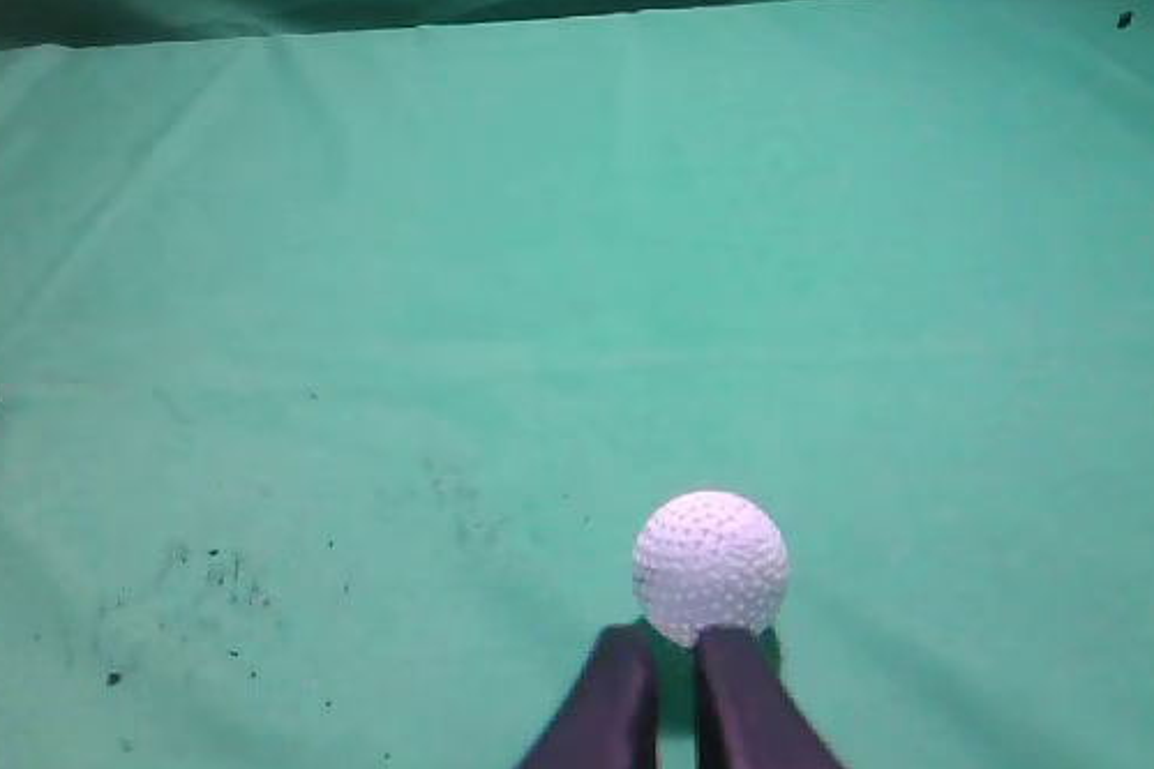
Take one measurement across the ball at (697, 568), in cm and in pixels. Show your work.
Physical size ≈ 3.8 cm
Edge pixels: (633, 568), (788, 568)
Apparent size = 788 - 633 = 155 px
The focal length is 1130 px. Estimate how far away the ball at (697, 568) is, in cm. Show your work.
Depth = focal length · physical size / apparent size = 1130 · 3.8 / 155 = 27.7 cm
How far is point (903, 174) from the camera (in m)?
0.48
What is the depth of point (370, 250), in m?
0.48
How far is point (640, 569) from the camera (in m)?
0.28
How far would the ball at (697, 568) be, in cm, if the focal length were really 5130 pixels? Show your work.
Depth = focal length · physical size / apparent size = 5130 · 3.8 / 155 = 125.8 cm
